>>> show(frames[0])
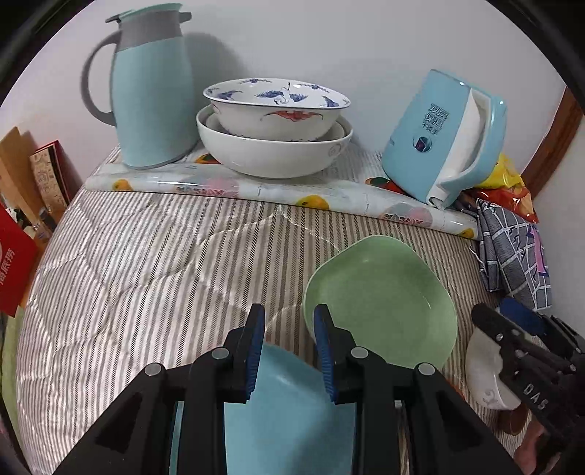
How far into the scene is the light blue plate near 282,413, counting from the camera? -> The scene depth at the light blue plate near 282,413 is 13.5 centimetres.
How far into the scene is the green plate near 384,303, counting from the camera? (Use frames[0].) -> From the lens, the green plate near 384,303 is about 20.3 centimetres away.
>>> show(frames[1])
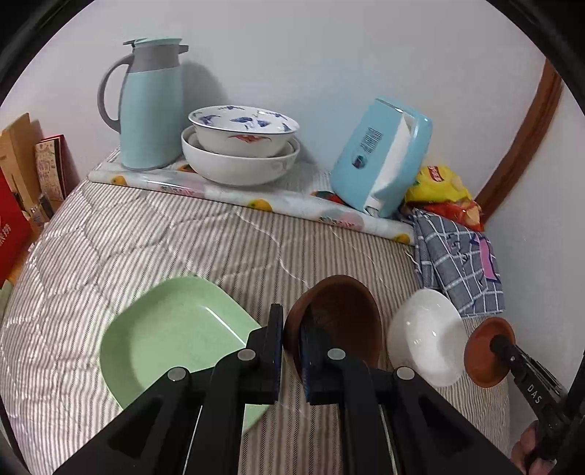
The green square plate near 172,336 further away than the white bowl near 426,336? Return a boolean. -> false
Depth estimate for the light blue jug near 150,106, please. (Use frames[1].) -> The light blue jug near 150,106 appears at a camera distance of 24.3 centimetres.
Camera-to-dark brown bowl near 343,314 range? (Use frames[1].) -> Along the camera's viewing axis, the dark brown bowl near 343,314 is 13.0 centimetres out.
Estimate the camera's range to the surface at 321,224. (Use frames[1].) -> Along the camera's viewing axis, the surface at 321,224 is 34.3 centimetres out.
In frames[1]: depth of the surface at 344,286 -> From where the picture was taken, the surface at 344,286 is about 12.4 centimetres away.
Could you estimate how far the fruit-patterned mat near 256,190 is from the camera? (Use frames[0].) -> The camera is separated from the fruit-patterned mat near 256,190 by 23.4 centimetres.
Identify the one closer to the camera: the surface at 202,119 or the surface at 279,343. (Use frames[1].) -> Checking the surface at 202,119 against the surface at 279,343, the one with less depth is the surface at 279,343.
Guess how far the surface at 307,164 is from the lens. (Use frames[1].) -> The camera is separated from the surface at 307,164 by 45.4 centimetres.
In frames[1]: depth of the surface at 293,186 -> Along the camera's viewing axis, the surface at 293,186 is 38.8 centimetres out.
